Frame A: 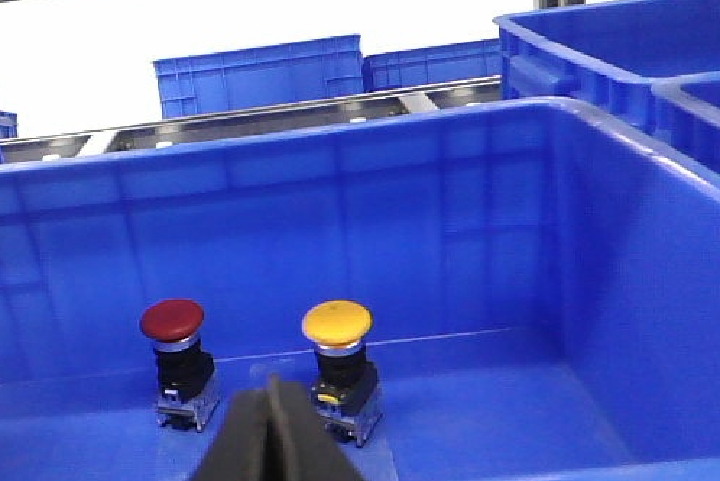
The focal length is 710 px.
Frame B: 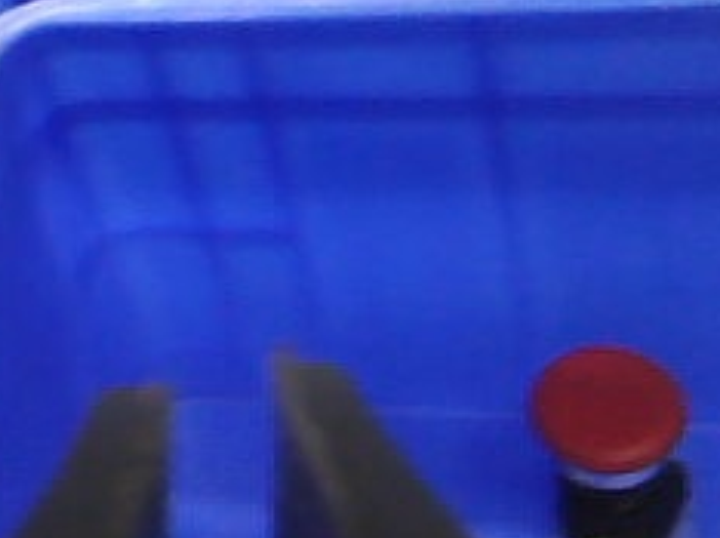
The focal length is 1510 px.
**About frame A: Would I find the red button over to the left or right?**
Left

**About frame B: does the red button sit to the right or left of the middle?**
Right

